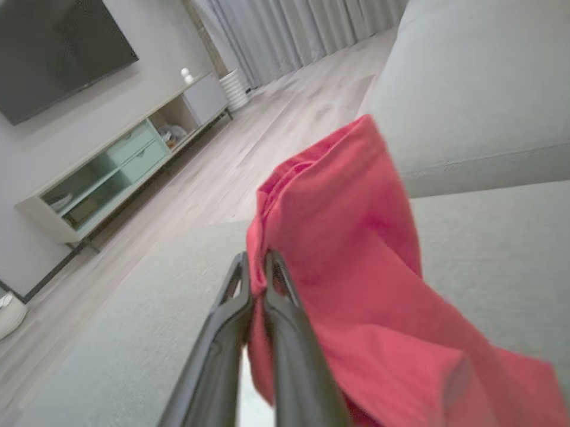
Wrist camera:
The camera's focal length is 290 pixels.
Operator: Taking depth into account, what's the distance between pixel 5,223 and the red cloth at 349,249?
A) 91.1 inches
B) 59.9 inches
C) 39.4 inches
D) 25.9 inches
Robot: A) 91.1 inches
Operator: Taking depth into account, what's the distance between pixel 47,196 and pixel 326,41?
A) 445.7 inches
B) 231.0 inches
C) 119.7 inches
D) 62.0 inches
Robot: C) 119.7 inches
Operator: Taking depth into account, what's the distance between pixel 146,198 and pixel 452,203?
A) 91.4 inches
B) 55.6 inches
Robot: A) 91.4 inches
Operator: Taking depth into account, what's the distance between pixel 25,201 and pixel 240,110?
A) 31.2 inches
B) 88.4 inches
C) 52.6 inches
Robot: B) 88.4 inches
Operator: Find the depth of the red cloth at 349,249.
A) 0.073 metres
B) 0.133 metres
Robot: B) 0.133 metres
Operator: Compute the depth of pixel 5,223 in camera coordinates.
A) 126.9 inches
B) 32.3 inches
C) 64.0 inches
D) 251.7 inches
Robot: C) 64.0 inches
